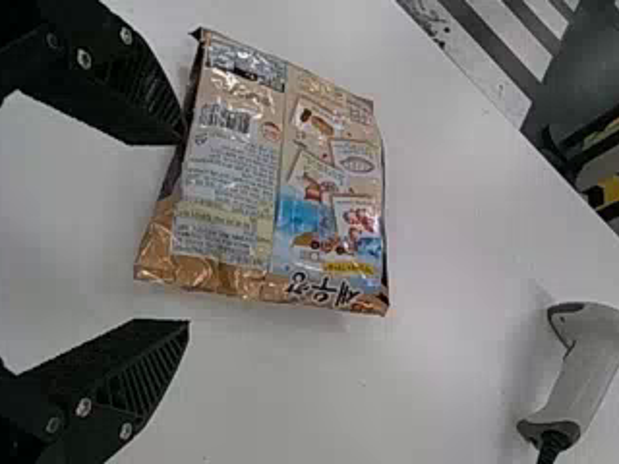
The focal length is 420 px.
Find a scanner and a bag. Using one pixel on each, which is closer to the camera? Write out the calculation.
Scanner: pixel (589, 372), depth ≈ 35.4 cm
Bag: pixel (275, 182), depth ≈ 28.6 cm
Depths: 28.6 < 35.4
Closer to the camera: bag
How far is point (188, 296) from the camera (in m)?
0.268
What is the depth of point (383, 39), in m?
0.518
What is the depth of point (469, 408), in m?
0.345
